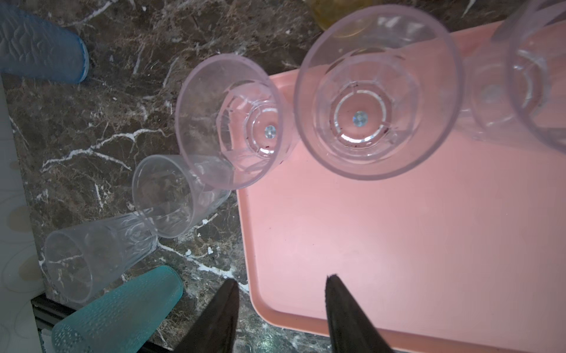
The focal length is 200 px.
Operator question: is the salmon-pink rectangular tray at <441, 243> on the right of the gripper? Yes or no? yes
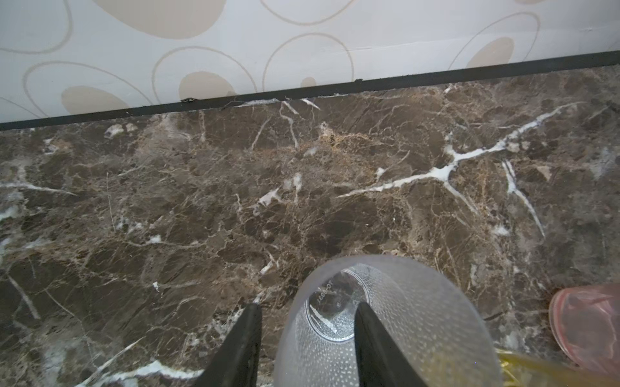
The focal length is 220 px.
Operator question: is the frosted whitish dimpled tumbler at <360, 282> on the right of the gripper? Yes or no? yes
